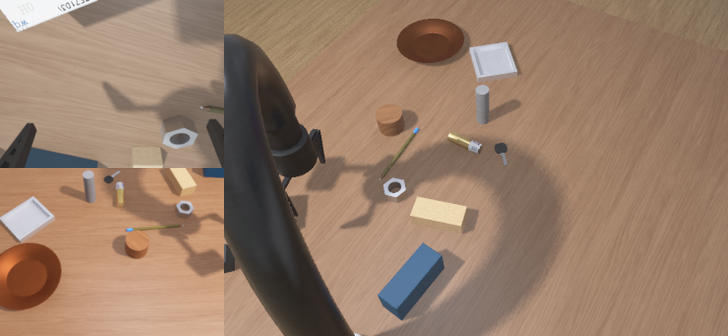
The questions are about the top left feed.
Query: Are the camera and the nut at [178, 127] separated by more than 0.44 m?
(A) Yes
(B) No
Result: B
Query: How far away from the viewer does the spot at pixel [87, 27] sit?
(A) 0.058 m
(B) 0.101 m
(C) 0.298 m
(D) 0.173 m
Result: D
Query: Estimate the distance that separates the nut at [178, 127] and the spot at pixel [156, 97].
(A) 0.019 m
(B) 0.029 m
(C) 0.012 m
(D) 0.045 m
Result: D
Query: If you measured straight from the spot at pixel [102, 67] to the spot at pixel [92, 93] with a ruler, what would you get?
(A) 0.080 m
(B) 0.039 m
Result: B
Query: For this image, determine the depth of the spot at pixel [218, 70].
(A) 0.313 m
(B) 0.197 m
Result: B
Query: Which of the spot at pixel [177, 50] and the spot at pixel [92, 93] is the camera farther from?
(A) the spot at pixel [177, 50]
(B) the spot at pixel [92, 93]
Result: B
